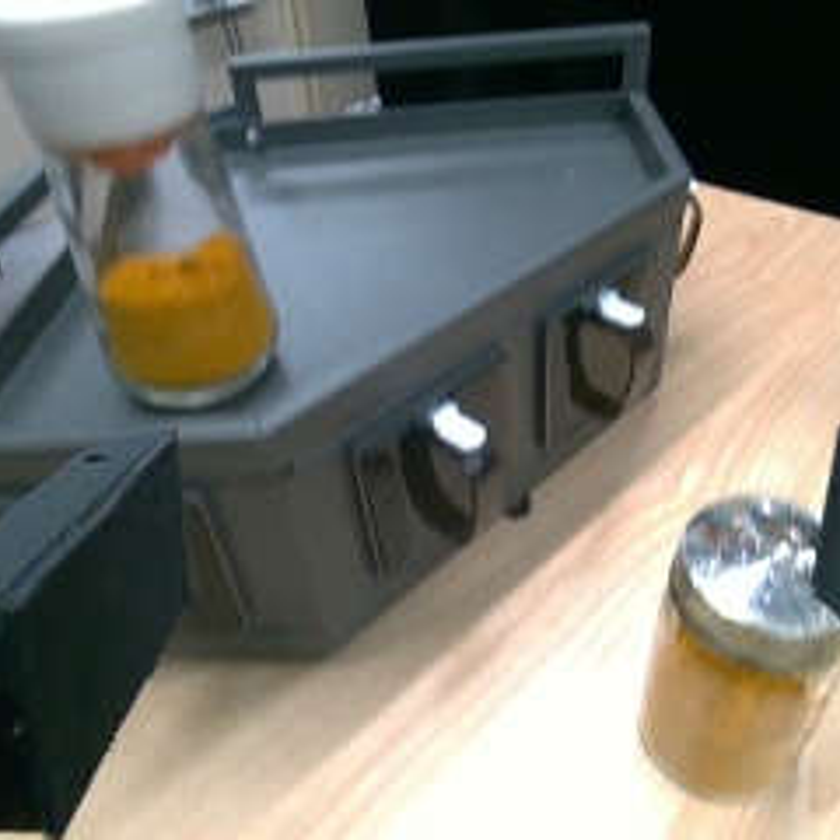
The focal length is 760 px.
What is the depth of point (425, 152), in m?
0.462
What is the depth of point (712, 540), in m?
0.226
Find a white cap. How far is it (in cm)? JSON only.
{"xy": [96, 61], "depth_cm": 21.1}
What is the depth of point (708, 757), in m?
0.247
